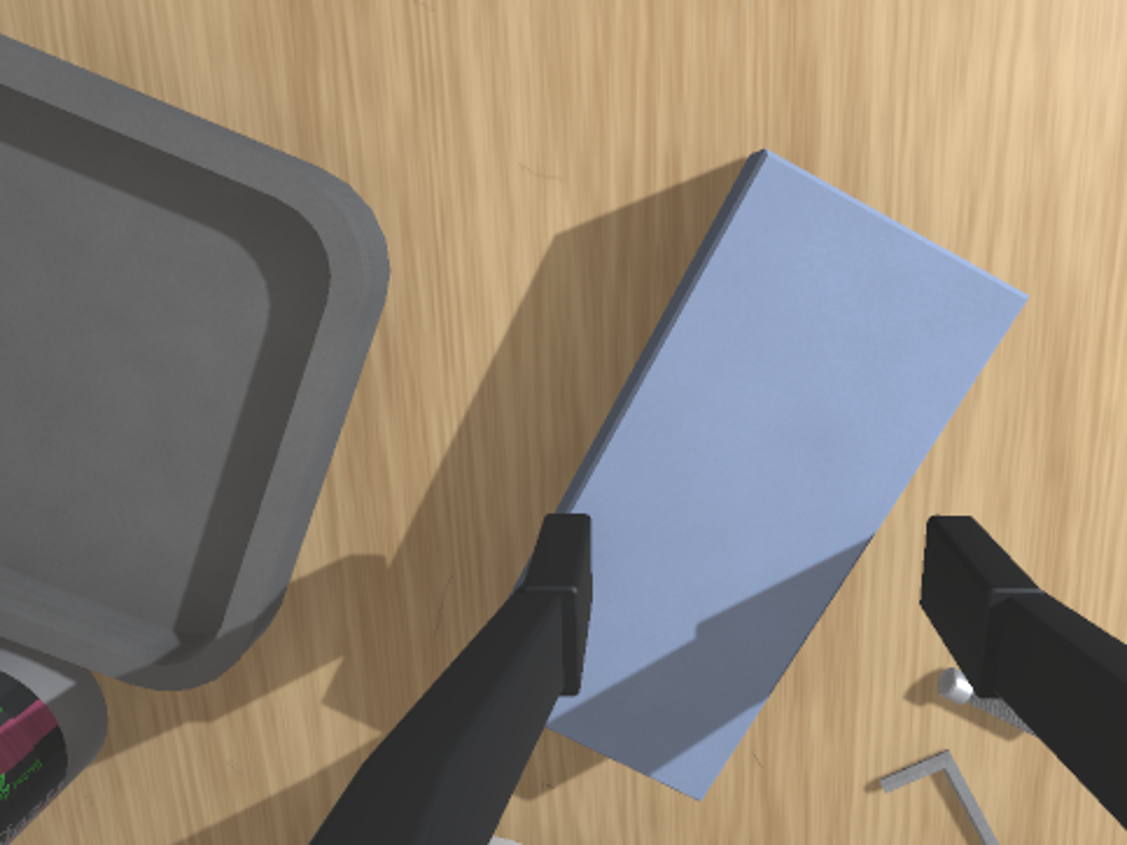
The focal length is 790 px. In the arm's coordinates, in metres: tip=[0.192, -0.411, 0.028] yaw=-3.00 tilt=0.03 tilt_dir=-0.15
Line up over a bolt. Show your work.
Bolt: at (962, 694)
Going straight down, the gripper lands at: (755, 552)
Offset right in the image ≈ 0.057 m
Offset up in the image ≈ -0.049 m
Image right, in the arm's axes = (cos(yaw), sin(yaw)) = (cos(-3.00), sin(-3.00)) = (-0.990, -0.141)
Image up, in the arm's axes = (-sin(yaw), cos(yaw)) = (0.141, -0.990)
Move = offset right * image right + offset up * image up = 0.057 * (-0.990, -0.141) + (-0.049) * (0.141, -0.990) = (-0.063, 0.040) m
New position = tip + move = (0.192, -0.411) + (-0.063, 0.040) = (0.129, -0.371) m
Length of the move = sqrt((-0.063)^2 + 0.040^2) = 0.075 m
Lined up before the move (within 0.02 m)? 0.075 >= 0.02, so no
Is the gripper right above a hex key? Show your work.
Hex key: at (971, 811)
Going straight down, the gripper lands at: (755, 552)
Offset right in the image ≈ 0.063 m
Offset up in the image ≈ -0.088 m
Image right, in the arm's axes = (cos(yaw), sin(yaw)) = (cos(-3.00), sin(-3.00)) = (-0.990, -0.141)
Image up, in the arm's axes = (-sin(yaw), cos(yaw)) = (0.141, -0.990)
Move = offset right * image right + offset up * image up = 0.063 * (-0.990, -0.141) + (-0.088) * (0.141, -0.990) = (-0.075, 0.078) m
New position = tip + move = (0.192, -0.411) + (-0.075, 0.078) = (0.117, -0.333) m
Length of the move = sqrt((-0.075)^2 + 0.078^2) = 0.108 m
Lined up (within 0.02 m)? 0.108 >= 0.02, so no
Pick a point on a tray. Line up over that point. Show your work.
Tray: at (113, 358)
Going straight down, the gripper lands at: (755, 552)
Offset right in the image ≈ -0.153 m
Offset up in the image ≈ 0.034 m
Image right, in the arm's axes = (cos(yaw), sin(yaw)) = (cos(-3.00), sin(-3.00)) = (-0.990, -0.141)
Image up, in the arm's axes = (-sin(yaw), cos(yaw)) = (0.141, -0.990)
Move = offset right * image right + offset up * image up = -0.153 * (-0.990, -0.141) + 0.034 * (0.141, -0.990) = (0.156, -0.012) m
New position = tip + move = (0.192, -0.411) + (0.156, -0.012) = (0.348, -0.423) m
Length of the move = sqrt(0.156^2 + (-0.012)^2) = 0.156 m
Lined up before the move (within 0.02 m)? 0.156 >= 0.02, so no
